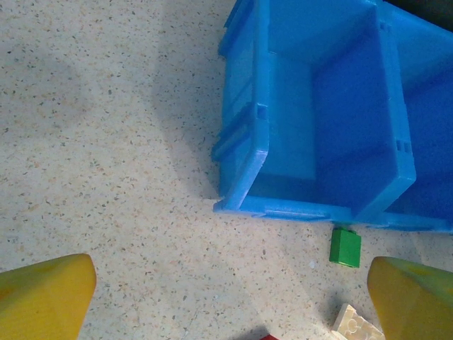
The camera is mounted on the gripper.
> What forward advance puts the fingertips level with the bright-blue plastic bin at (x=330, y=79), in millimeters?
The bright-blue plastic bin at (x=330, y=79): 289 mm.
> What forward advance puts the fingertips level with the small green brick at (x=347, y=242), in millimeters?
The small green brick at (x=347, y=242): 185 mm.
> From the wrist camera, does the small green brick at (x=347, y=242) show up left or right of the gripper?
Right for the small green brick at (x=347, y=242).
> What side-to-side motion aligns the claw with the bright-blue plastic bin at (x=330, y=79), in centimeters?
Close to 12.3 cm to the right.
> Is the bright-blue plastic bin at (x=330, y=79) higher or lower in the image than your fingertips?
In the image, the bright-blue plastic bin at (x=330, y=79) appears higher than the fingertips.
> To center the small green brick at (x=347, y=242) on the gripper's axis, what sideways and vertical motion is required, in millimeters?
It's 138 mm to the right and 151 mm down.
